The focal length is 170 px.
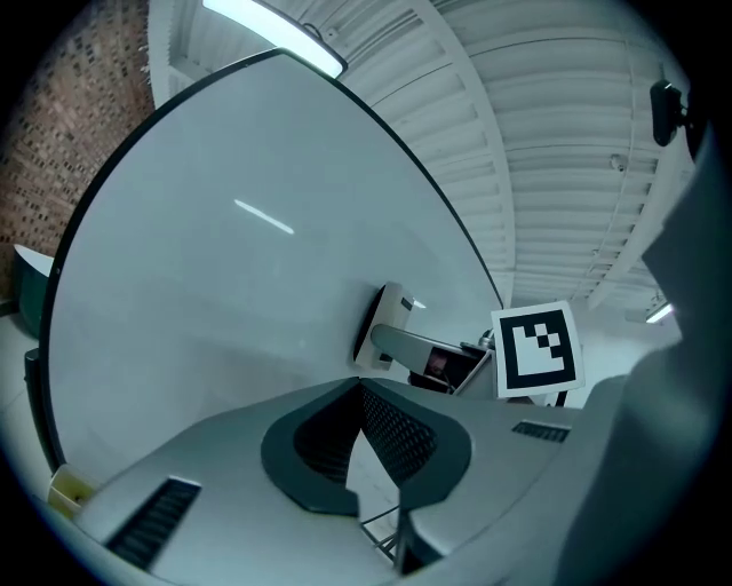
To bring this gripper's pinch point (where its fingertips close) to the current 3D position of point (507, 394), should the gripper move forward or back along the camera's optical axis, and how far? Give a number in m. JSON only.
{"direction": "back", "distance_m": 0.026}

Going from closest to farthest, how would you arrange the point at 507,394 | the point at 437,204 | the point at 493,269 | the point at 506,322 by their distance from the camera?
the point at 507,394
the point at 506,322
the point at 437,204
the point at 493,269

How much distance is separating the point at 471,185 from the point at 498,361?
1.907 metres

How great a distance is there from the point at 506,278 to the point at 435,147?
91.99 inches

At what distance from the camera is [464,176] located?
133.1cm

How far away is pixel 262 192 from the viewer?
0.173 m

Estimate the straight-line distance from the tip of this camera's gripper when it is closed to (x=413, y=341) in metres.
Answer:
0.070

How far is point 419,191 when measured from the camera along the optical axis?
33.6cm

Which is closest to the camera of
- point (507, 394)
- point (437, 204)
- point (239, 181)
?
point (507, 394)

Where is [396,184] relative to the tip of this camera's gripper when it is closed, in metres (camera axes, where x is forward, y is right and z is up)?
(0.186, 0.055, 0.243)

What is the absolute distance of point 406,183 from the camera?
313mm

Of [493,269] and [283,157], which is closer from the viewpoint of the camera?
[283,157]

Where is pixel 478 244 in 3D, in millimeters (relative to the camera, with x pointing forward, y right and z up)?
(2081, 1594, 562)

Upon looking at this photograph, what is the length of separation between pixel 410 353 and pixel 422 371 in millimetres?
22

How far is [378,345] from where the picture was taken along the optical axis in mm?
199

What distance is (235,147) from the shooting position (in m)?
0.144

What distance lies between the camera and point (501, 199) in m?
1.276

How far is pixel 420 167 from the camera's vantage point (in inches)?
13.18

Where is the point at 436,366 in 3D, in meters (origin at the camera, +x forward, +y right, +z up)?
(0.143, 0.068, -0.075)

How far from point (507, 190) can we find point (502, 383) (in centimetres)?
185.5

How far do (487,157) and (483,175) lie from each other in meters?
0.196

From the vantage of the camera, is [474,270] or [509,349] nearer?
[509,349]

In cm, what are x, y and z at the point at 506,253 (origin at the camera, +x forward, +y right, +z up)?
(195.6, 197.5, 43.7)

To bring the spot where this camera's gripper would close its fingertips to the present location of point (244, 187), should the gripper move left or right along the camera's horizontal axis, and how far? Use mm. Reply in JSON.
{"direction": "left", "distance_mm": 144}

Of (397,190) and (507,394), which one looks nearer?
(507,394)

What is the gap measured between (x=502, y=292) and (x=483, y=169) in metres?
2.559

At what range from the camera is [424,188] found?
0.346 metres
